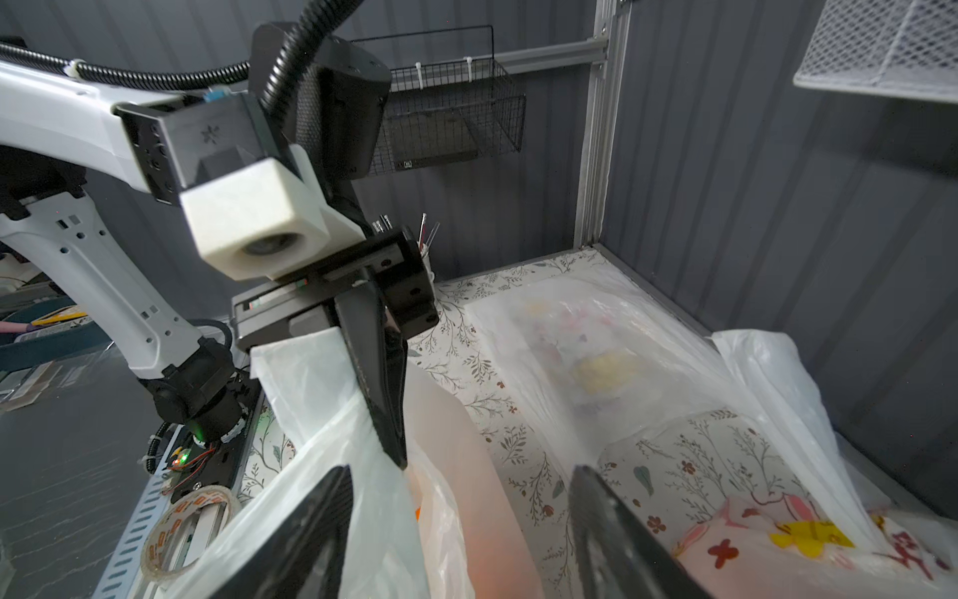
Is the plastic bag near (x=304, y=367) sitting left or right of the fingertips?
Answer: left
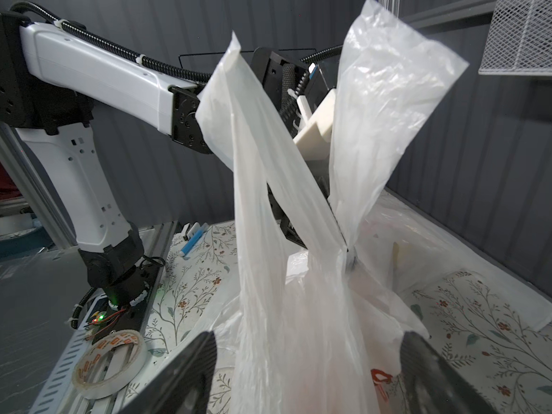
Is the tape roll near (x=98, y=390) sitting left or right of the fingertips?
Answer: left
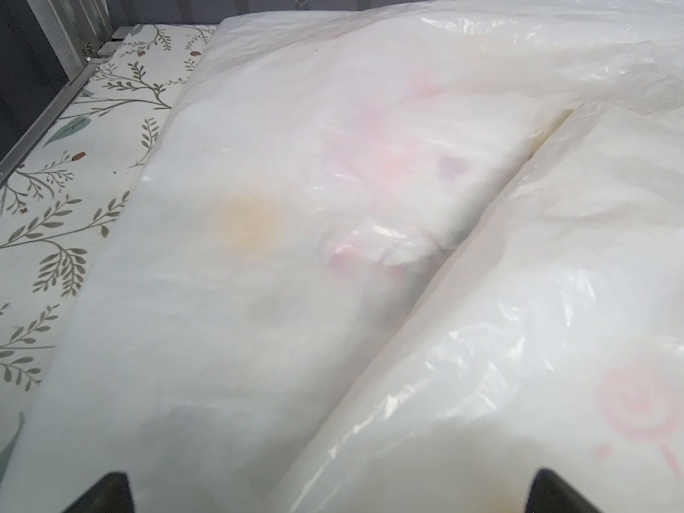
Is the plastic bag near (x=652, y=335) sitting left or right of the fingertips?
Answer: right
